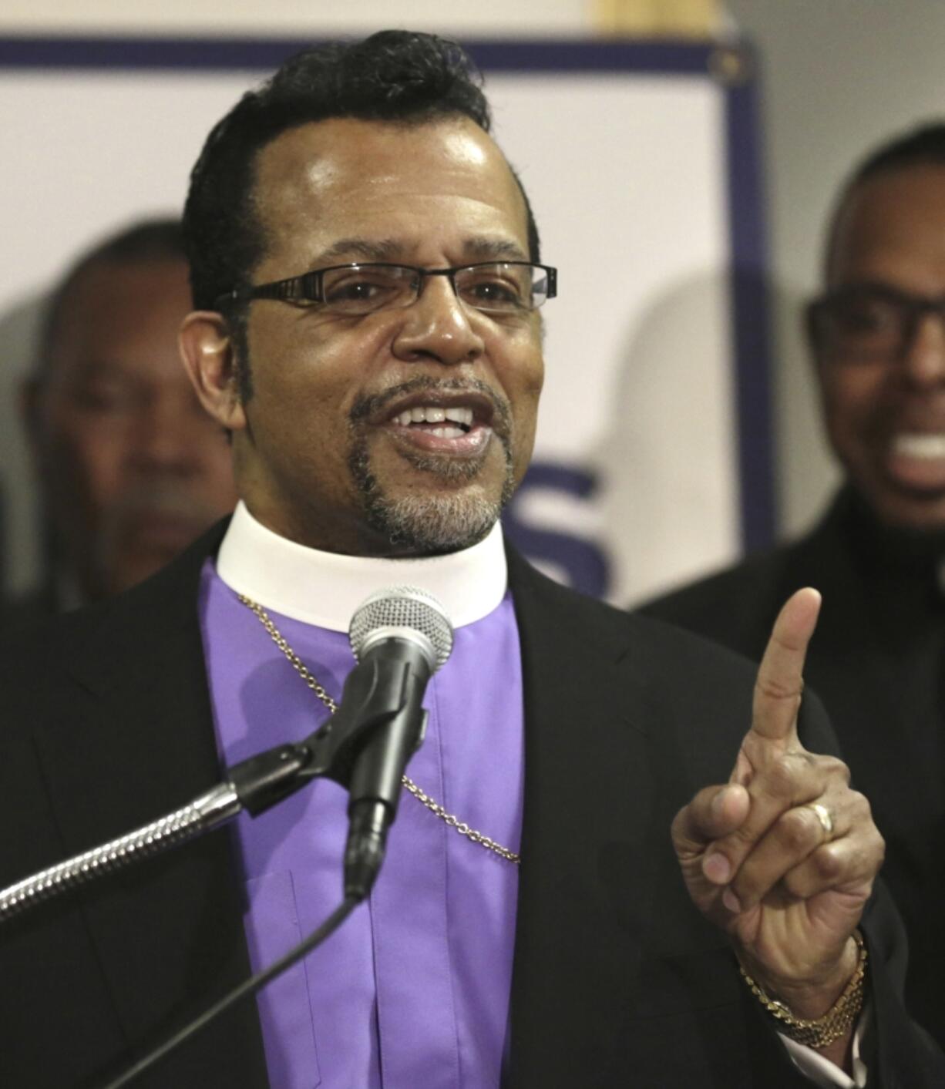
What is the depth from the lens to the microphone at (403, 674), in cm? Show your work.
Edge pixels: (373, 597), (365, 897)
Physical size parallel to the image plane ≈ 12.6 cm
Size in pixels = √((373 − 365)² + (897 − 597)²) = 300 px
Focal length ≈ 9380 px
Depth = focal length × physical size ÷ size in pixels = 9380 × 12.6 ÷ 300 = 394.0 cm
